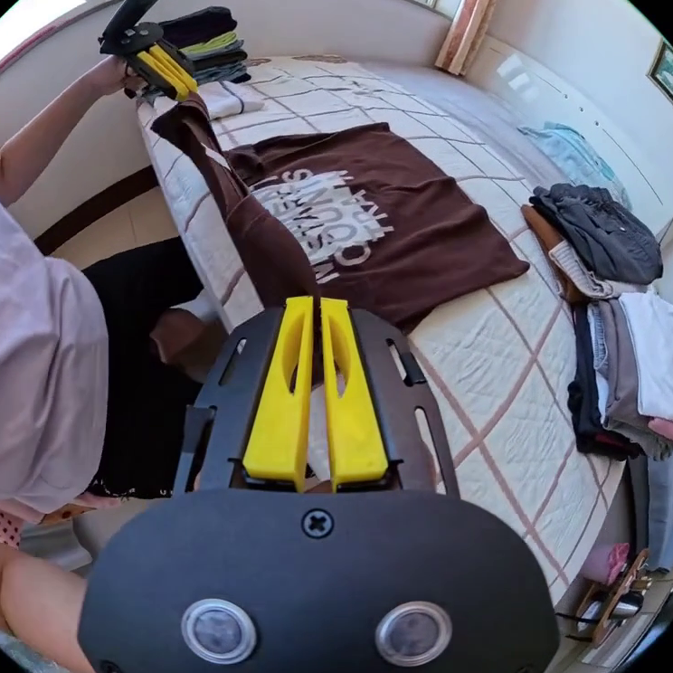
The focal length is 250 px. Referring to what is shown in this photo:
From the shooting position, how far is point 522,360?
35.5 cm

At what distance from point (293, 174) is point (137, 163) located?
127.7 centimetres

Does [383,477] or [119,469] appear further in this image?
[119,469]

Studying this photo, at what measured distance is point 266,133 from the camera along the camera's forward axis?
44.5 centimetres

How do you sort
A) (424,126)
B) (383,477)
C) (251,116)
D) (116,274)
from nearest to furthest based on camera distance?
(383,477) → (116,274) → (251,116) → (424,126)

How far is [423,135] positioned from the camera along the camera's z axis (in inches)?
22.64

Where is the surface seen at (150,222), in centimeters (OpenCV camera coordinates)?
(-94.7, -58.3, 101.0)

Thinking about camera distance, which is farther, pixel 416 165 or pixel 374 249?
pixel 416 165

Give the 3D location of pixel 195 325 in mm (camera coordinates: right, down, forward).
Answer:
(-386, -31, 633)

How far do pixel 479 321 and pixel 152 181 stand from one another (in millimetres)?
1680

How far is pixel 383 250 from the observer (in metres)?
0.363

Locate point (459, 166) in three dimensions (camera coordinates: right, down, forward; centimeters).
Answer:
(33.0, -44.5, 54.1)

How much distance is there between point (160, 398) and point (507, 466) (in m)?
0.530

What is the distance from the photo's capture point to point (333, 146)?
1.480 feet

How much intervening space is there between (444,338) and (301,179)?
0.351 meters

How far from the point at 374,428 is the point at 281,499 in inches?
1.32

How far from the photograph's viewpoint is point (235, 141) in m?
0.418

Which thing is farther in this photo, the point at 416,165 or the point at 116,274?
the point at 416,165

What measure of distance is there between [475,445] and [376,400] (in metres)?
0.300

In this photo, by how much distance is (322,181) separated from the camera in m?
0.396

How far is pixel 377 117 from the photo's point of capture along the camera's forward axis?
56.9cm

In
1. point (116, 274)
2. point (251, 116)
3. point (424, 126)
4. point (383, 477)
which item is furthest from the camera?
point (424, 126)

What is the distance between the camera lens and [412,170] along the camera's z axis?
466 mm
